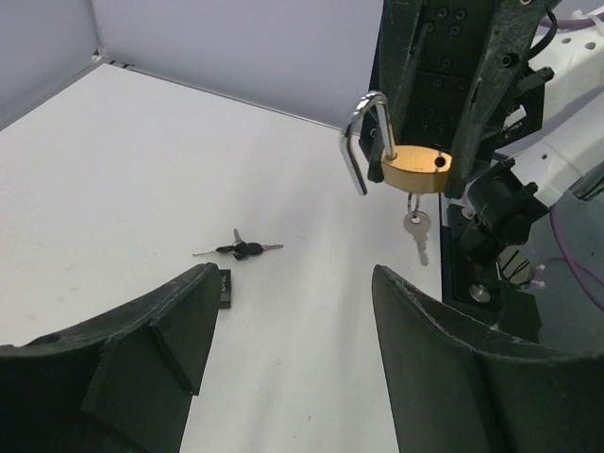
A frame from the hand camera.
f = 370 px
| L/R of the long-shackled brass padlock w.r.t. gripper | Right |
